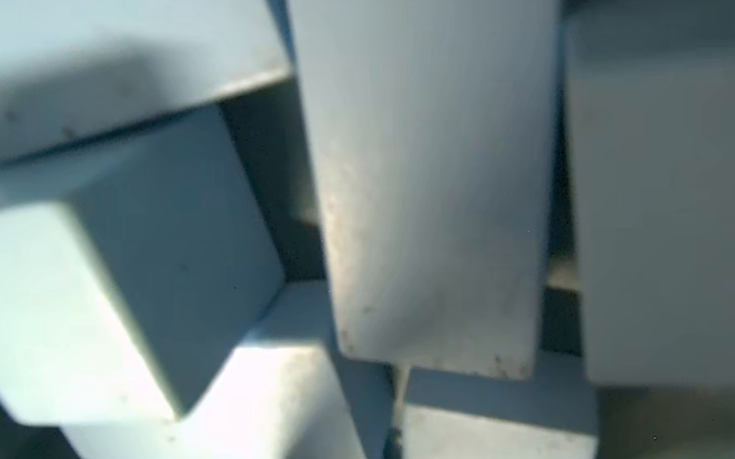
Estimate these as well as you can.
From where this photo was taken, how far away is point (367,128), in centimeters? about 6.0 centimeters
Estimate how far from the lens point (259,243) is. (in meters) about 0.087 meters
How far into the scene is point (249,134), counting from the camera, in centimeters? about 8.3 centimeters
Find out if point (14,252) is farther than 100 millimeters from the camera no
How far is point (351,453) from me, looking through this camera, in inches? about 3.6 inches
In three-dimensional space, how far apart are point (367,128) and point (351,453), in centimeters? about 5.4 centimeters
